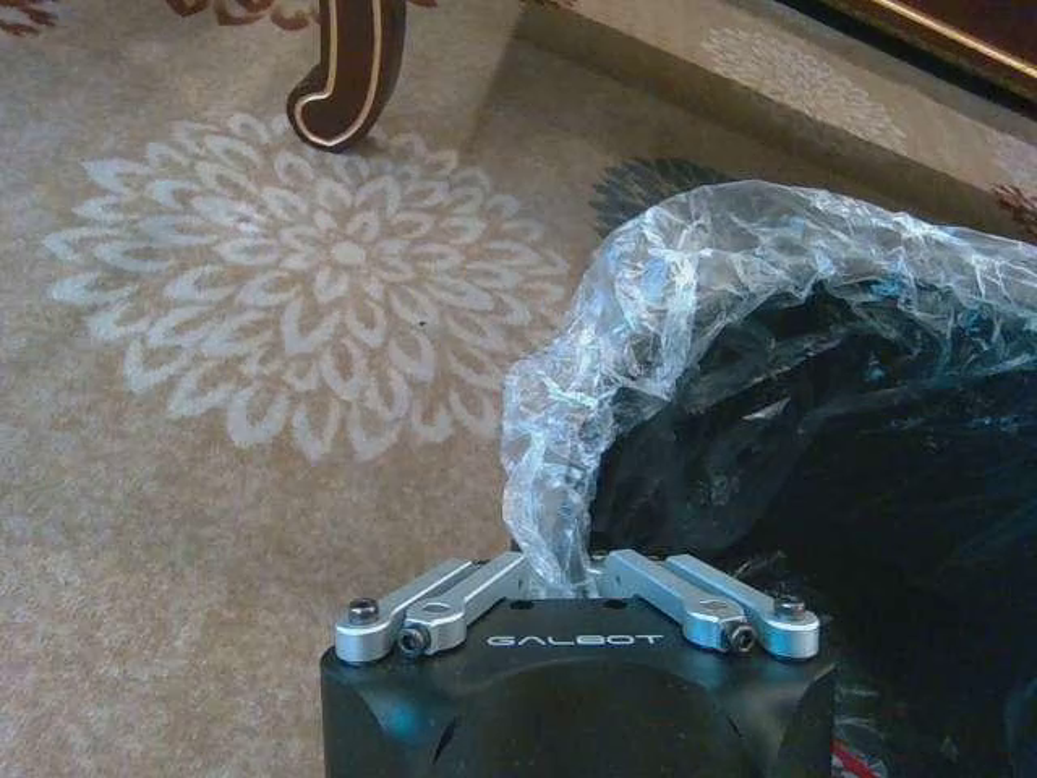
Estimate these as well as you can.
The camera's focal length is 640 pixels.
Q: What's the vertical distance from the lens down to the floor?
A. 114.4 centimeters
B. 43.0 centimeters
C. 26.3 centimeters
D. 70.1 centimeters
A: B
